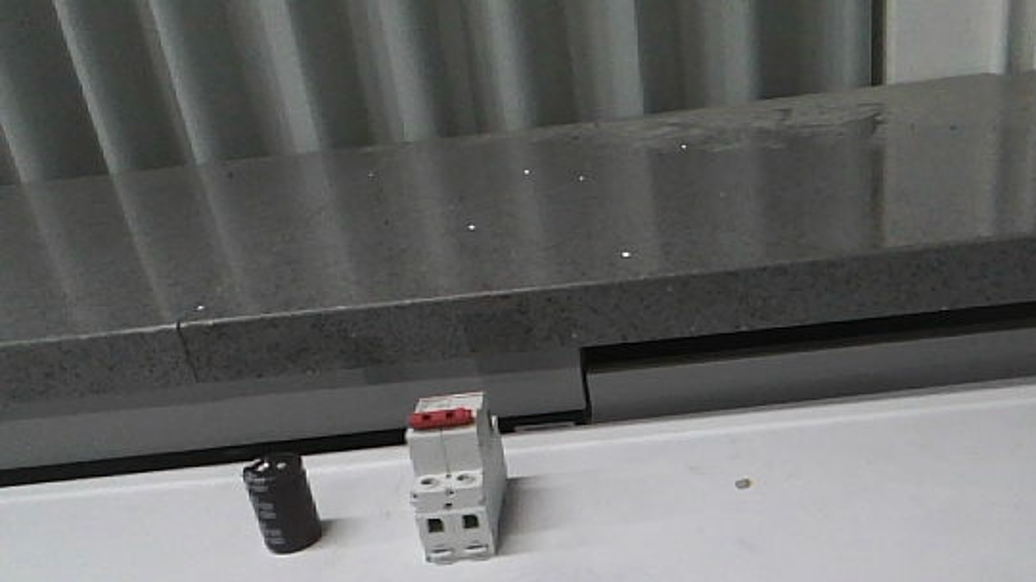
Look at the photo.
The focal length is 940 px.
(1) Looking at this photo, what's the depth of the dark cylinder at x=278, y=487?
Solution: 48.0 cm
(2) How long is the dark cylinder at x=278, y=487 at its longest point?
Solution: 5.1 cm
